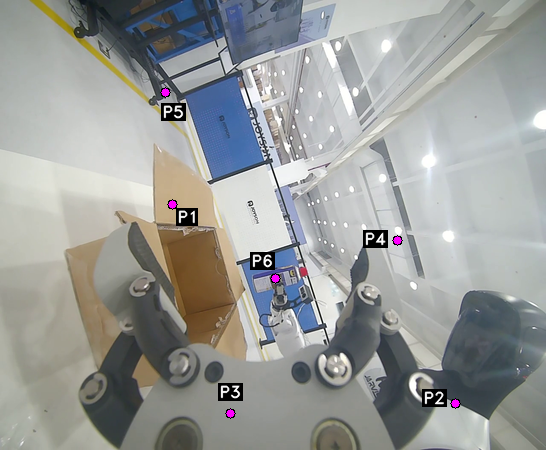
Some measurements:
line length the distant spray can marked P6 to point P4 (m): 5.84
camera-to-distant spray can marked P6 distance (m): 0.69
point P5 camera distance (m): 2.83
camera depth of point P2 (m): 0.38
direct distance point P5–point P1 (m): 3.36
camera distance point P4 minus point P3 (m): 5.27
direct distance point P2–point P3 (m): 0.62
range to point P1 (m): 0.34
